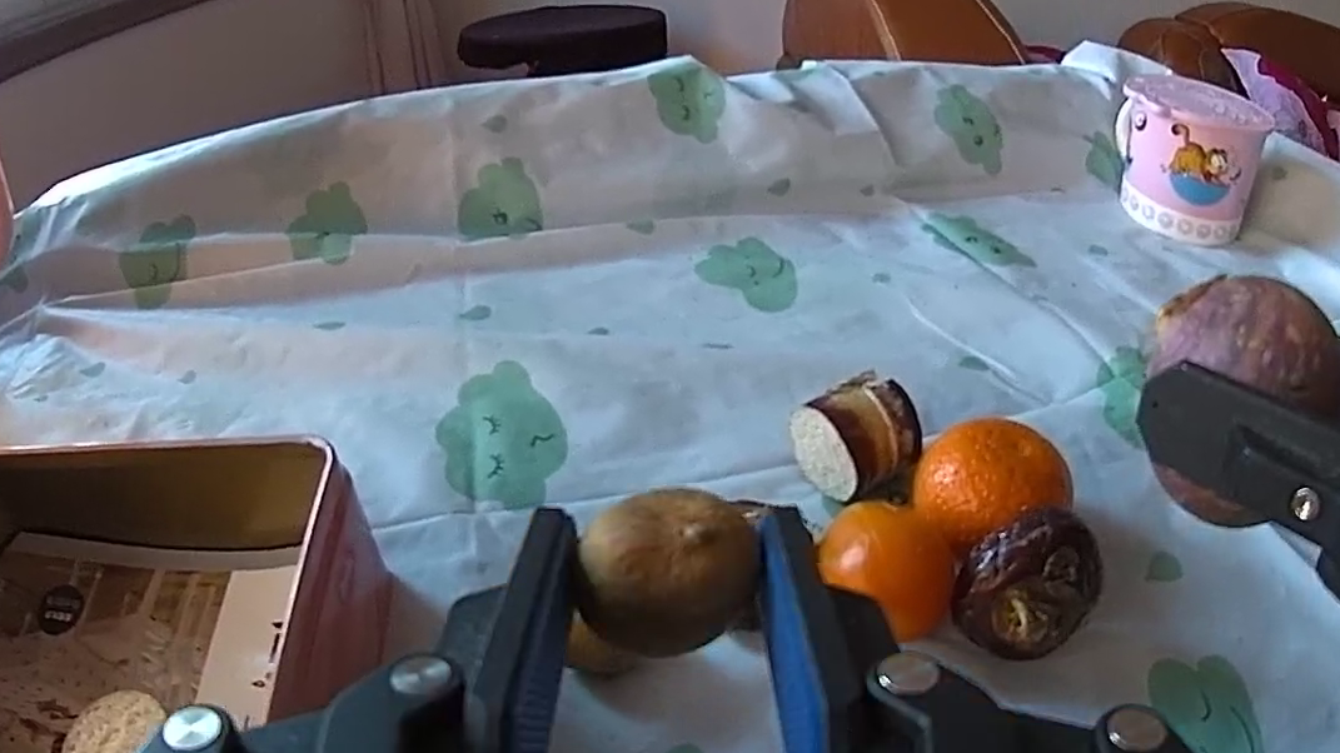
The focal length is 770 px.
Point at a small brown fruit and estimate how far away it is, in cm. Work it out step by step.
Pixel: (670, 563)
Opposite edges: (579, 572), (760, 572)
Size in the image = 760 - 579 = 181 px
Physical size ≈ 2.6 cm
Depth = focal length · physical size / size in the image = 770 · 2.6 / 181 = 11.1 cm
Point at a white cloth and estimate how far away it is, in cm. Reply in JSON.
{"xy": [578, 292], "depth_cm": 33.5}
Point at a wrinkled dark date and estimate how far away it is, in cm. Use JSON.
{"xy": [1024, 591], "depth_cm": 15.4}
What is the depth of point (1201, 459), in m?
0.104
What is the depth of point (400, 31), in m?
2.079
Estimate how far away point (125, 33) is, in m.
1.130
